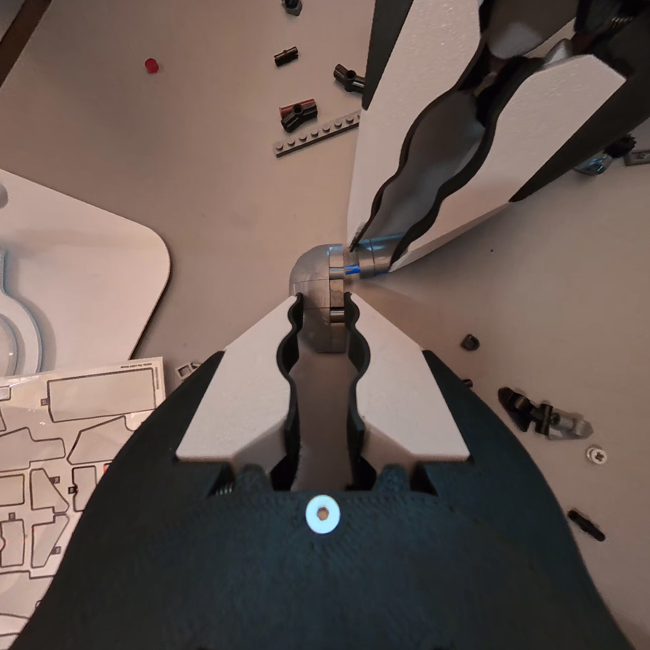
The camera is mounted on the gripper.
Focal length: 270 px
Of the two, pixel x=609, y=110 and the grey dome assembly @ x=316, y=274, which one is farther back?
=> the grey dome assembly @ x=316, y=274
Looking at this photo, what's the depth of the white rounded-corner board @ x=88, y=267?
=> 6.7 inches
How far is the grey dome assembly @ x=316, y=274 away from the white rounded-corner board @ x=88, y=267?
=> 5.7 inches
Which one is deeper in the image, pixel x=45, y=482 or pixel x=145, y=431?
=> pixel x=45, y=482
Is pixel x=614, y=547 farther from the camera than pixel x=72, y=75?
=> no
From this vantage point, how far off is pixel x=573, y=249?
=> 6.4 inches
